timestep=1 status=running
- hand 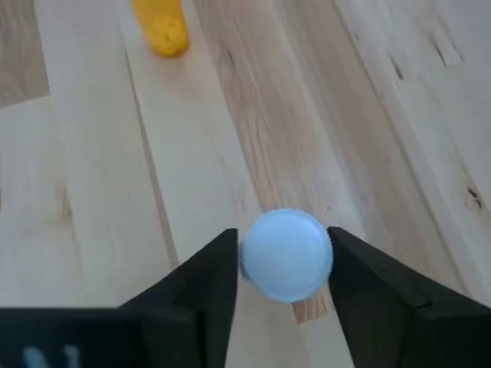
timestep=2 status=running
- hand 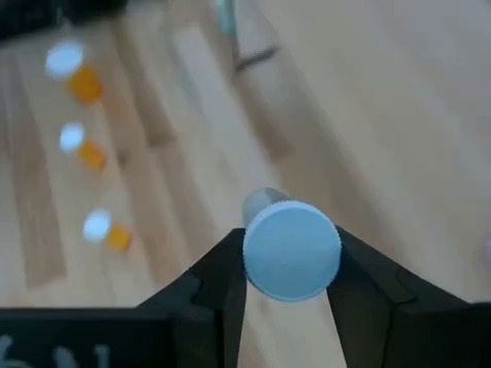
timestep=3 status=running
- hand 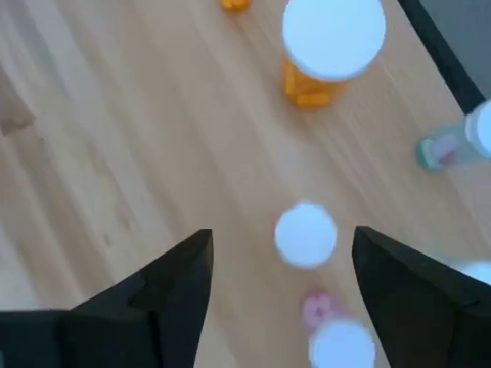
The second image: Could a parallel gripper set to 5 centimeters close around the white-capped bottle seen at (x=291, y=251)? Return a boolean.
True
